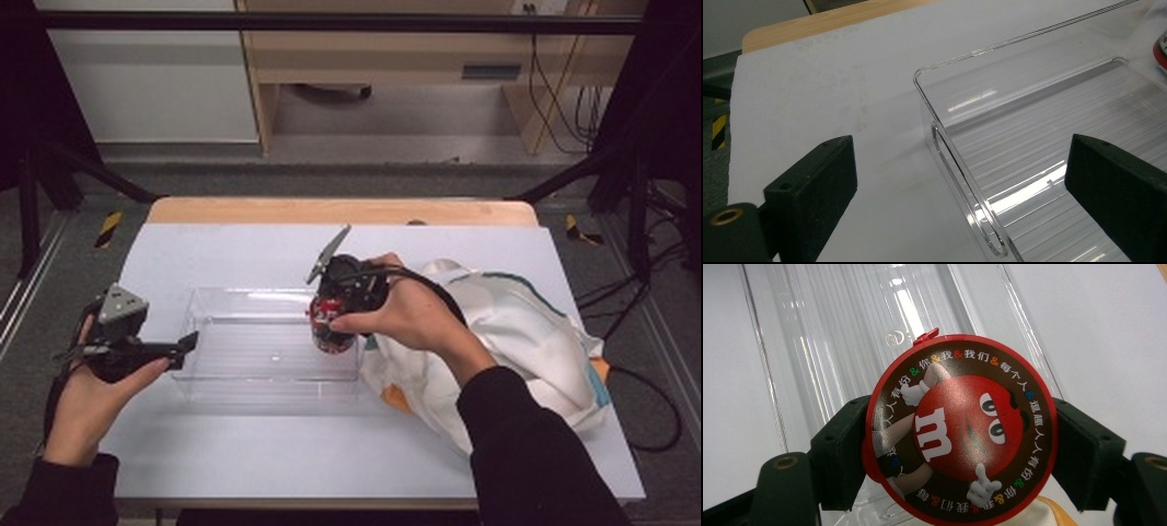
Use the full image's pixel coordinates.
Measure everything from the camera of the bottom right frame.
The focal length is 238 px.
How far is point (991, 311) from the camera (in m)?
0.230
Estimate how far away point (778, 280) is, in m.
0.219
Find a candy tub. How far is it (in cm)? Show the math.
Position in the image: (960, 436)
Opposite edges: (892, 364), (1030, 502)
Size in the image = sqrt((1030 - 892)^2 + (502 - 364)^2) = 195 px
Physical size ≈ 6.7 cm
Depth = focal length * physical size / size in the image = 238 * 6.7 / 195 = 8.2 cm
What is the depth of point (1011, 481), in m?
0.081
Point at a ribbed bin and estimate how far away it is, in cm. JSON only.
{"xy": [867, 334], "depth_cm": 21.6}
